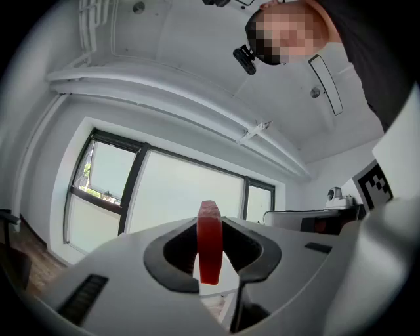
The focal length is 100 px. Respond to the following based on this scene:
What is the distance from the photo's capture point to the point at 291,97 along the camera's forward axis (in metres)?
0.965

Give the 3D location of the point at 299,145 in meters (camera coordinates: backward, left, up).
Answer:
(-1.827, -2.114, 0.550)

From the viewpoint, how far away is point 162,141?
1.049 meters

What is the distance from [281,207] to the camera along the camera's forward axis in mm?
1661

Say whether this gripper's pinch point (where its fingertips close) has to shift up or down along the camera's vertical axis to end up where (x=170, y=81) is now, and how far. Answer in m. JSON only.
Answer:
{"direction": "up", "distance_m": 0.747}

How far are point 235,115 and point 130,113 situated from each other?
115.3cm

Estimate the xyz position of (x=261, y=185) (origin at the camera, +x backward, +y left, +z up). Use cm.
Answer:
(-178.0, -97.8, -32.3)

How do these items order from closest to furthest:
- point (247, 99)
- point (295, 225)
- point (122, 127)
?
point (295, 225)
point (122, 127)
point (247, 99)

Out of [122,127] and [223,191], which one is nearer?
[122,127]

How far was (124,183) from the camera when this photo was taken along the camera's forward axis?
3.369 feet

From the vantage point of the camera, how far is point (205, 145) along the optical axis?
1182 millimetres

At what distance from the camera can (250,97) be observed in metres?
1.179

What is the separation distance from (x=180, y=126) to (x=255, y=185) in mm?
1575

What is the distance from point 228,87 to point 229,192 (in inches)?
61.83

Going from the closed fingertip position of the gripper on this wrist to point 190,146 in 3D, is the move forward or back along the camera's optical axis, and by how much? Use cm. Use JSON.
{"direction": "forward", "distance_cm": 98.5}

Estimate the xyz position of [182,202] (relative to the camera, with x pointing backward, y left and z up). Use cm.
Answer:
(-124.2, 36.9, -44.5)

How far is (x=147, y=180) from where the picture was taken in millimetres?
1122

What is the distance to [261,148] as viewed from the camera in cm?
118.5

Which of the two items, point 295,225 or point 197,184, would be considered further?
point 197,184

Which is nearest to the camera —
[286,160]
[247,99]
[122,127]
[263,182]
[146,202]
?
[122,127]

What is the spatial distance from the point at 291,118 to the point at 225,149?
1312 mm

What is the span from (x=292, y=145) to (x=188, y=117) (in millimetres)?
2203

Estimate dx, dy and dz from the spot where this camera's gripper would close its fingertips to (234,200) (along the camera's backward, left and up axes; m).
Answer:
(-1.469, -0.398, -0.475)

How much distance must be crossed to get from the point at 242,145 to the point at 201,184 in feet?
2.554

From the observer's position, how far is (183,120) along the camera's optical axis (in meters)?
1.028

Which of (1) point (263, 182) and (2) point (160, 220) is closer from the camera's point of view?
(2) point (160, 220)

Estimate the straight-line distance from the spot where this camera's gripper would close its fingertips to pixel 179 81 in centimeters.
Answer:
96.3
